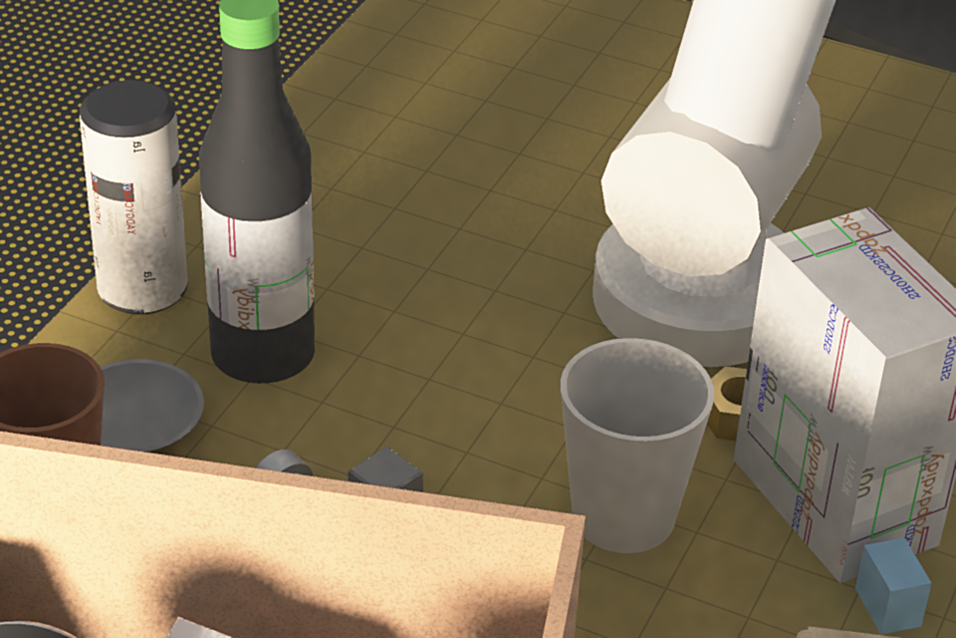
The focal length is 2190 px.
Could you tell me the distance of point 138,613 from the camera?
100.1 centimetres

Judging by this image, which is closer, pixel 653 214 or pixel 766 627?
pixel 766 627

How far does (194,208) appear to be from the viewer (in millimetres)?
1360

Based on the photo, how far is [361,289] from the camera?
51.37 inches

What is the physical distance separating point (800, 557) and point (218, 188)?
363 mm

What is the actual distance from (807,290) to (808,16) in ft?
0.49

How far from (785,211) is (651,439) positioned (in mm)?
343

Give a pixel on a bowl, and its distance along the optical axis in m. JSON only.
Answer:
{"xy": [147, 405], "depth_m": 1.214}

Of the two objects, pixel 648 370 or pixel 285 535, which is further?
pixel 648 370

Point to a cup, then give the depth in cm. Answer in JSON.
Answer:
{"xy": [628, 469], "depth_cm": 109.3}

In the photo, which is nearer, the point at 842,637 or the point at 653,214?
the point at 842,637

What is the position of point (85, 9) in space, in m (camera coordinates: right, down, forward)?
(-0.503, -0.396, 2.799)

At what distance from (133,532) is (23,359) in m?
0.19

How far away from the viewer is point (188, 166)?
8.350 ft

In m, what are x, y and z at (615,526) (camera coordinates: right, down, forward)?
(0.071, 0.107, 1.129)

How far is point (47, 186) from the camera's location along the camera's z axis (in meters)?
2.51

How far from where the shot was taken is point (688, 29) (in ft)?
3.85

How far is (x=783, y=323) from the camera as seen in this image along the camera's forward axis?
1.11 m

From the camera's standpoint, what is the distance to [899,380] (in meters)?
1.05
